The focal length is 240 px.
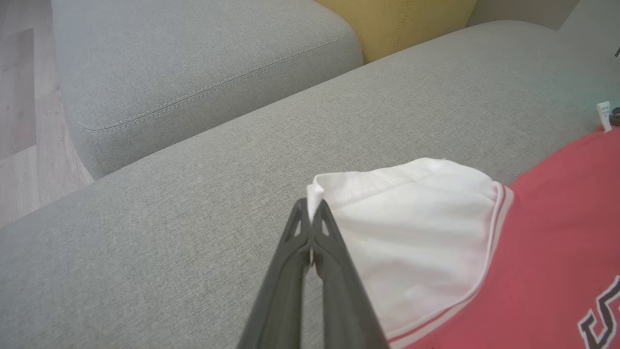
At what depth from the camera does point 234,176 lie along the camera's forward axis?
0.217 metres

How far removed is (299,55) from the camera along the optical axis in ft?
1.397

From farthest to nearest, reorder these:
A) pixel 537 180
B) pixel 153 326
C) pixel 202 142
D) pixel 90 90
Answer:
pixel 90 90, pixel 202 142, pixel 537 180, pixel 153 326

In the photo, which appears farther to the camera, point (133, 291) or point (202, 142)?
point (202, 142)

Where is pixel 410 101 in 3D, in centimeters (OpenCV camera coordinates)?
(11.5, -9.7, 27.2)

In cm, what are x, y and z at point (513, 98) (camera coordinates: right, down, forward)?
(24.1, -10.4, 27.3)

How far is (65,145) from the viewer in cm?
74.2

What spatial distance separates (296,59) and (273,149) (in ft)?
0.879

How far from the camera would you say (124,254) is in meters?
0.177

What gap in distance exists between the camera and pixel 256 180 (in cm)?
21.2

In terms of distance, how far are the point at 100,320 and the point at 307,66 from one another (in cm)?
44.4

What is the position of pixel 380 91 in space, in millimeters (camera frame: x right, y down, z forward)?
(85, -115, 290)

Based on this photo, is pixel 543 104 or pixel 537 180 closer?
pixel 537 180

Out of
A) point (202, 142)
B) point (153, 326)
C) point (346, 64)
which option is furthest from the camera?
point (346, 64)

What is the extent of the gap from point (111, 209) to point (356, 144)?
234mm

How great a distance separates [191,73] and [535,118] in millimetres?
459

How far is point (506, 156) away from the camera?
0.717ft

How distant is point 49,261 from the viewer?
17.8 centimetres

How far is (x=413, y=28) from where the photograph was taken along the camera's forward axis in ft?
1.613

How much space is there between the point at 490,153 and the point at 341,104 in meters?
0.160

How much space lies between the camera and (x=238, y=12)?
0.442 metres

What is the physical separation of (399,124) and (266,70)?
265mm

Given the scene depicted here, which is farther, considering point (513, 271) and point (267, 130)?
point (267, 130)
